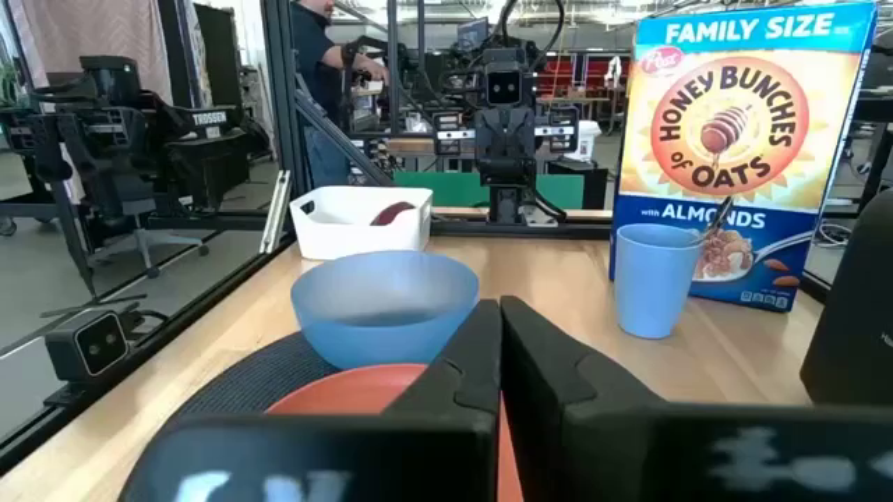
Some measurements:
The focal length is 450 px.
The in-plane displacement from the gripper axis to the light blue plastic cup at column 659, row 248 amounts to 18.1 centimetres to the right and 8.6 centimetres down.
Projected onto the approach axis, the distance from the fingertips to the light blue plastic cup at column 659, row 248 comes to 28.4 centimetres.
